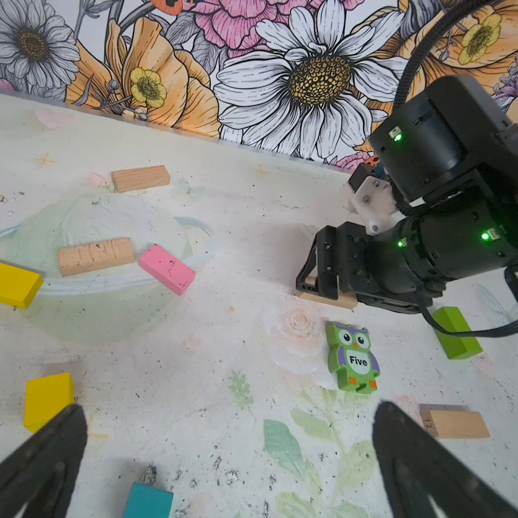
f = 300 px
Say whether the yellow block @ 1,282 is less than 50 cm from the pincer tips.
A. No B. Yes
B.
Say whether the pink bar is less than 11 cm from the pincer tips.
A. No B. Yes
A.
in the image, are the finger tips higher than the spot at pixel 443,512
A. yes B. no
A.
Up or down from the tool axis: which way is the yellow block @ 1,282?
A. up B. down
B.
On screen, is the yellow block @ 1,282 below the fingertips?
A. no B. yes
A.
